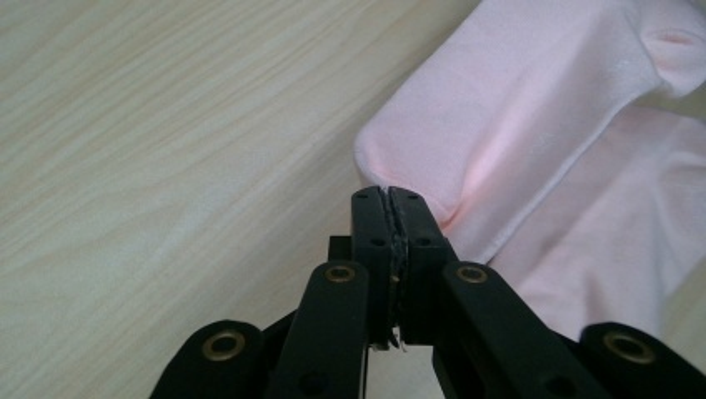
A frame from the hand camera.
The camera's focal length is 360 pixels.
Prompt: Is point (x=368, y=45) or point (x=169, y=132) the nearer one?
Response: point (x=169, y=132)

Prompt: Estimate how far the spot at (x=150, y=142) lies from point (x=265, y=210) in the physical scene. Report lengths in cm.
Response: 6.6 cm

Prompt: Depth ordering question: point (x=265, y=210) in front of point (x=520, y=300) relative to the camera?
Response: no

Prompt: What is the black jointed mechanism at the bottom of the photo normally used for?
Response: Gripping and picking up objects

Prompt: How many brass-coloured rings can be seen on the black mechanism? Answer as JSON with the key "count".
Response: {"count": 4}

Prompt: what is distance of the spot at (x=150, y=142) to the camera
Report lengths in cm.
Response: 17.5 cm

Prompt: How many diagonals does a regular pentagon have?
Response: A regular pentagon has five diagonals.

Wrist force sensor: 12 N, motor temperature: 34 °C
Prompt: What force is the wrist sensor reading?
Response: The wrist force sensor reads 12 N.

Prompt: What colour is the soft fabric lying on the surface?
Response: Pale pink

